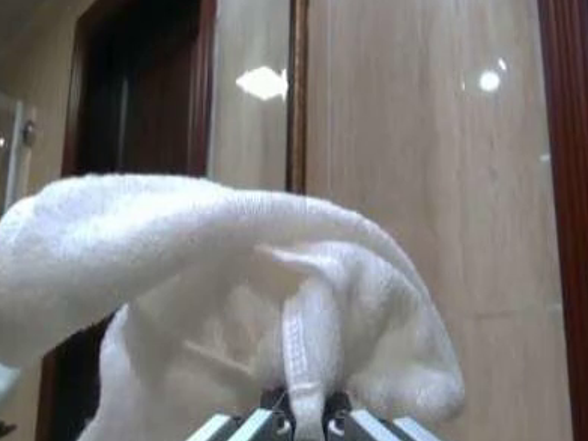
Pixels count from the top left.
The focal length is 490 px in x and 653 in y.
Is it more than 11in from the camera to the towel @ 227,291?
No.
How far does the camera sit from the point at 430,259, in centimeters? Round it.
~77cm.
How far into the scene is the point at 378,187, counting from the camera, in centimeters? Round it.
~85cm.
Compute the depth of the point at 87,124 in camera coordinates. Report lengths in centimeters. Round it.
~163cm.
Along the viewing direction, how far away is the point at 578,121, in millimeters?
~645mm.
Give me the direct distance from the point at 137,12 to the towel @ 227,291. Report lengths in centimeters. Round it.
~147cm.
